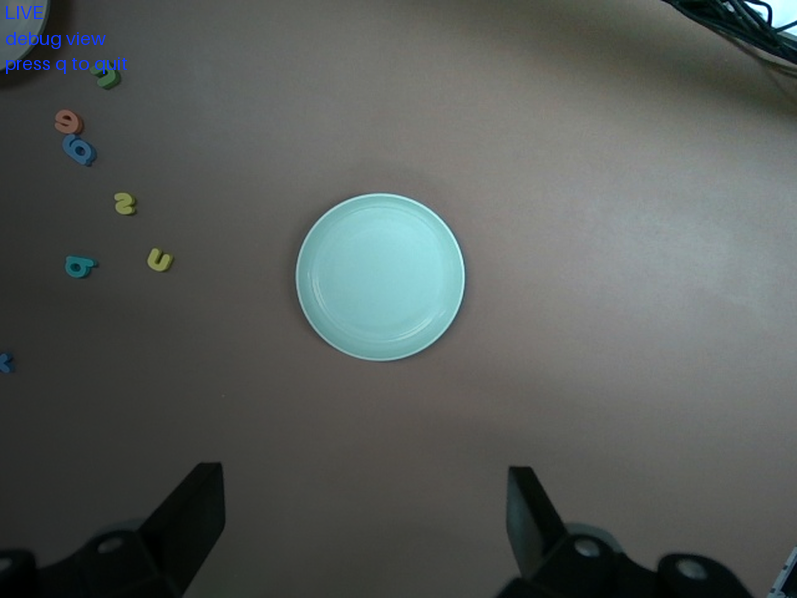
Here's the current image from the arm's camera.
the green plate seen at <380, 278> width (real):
201 mm
